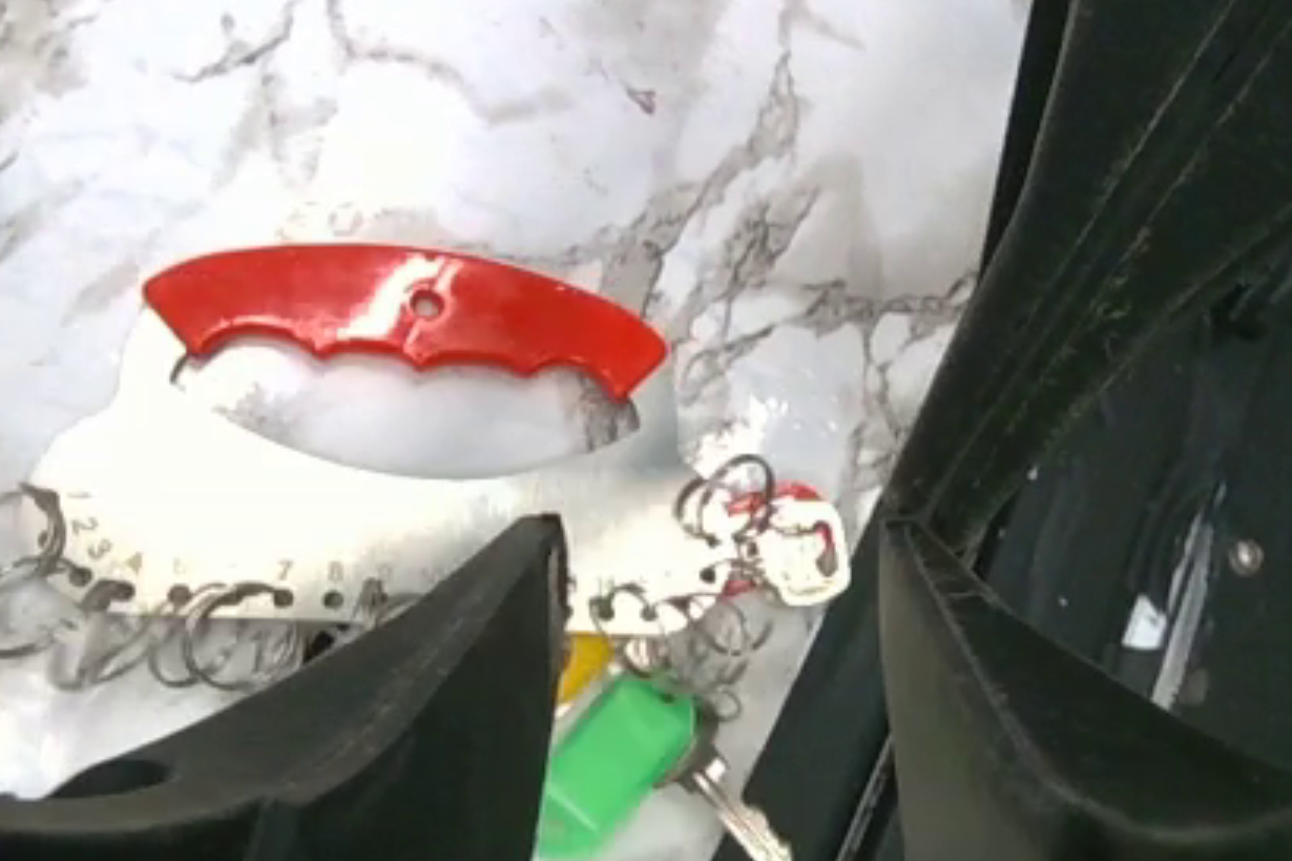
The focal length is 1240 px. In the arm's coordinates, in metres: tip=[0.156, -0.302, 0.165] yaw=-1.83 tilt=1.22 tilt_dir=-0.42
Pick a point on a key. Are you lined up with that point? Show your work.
Key: at (697, 771)
Spot straight below the gripper: (487, 663)
Offset right in the image: about 0.051 m
Offset up in the image: about -0.023 m
Image right, in the arm's axes = (cos(yaw), sin(yaw)) = (cos(-1.83), sin(-1.83)) = (-0.256, -0.967)
Image up, in the arm's axes = (-sin(yaw), cos(yaw)) = (0.967, -0.256)
Move = offset right * image right + offset up * image up = 0.051 * (-0.256, -0.967) + (-0.023) * (0.967, -0.256) = (-0.035, -0.043) m
Goal = tip + move = (0.156, -0.302) + (-0.035, -0.043) = (0.121, -0.345) m
Length of the move = sqrt((-0.035)^2 + (-0.043)^2) = 0.055 m
Lined up (within 0.02 m)? 0.055 >= 0.02, so no
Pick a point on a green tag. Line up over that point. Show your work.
Green tag: at (634, 726)
Spot straight below the gripper: (487, 663)
Offset right in the image: about 0.032 m
Offset up in the image: about -0.013 m
Image right, in the arm's axes = (cos(yaw), sin(yaw)) = (cos(-1.83), sin(-1.83)) = (-0.256, -0.967)
Image up, in the arm's axes = (-sin(yaw), cos(yaw)) = (0.967, -0.256)
Move = offset right * image right + offset up * image up = 0.032 * (-0.256, -0.967) + (-0.013) * (0.967, -0.256) = (-0.021, -0.028) m
Goal = tip + move = (0.156, -0.302) + (-0.021, -0.028) = (0.135, -0.330) m
Length of the move = sqrt((-0.021)^2 + (-0.028)^2) = 0.035 m
Already lined up (within 0.02 m)? 0.035 >= 0.02, so no
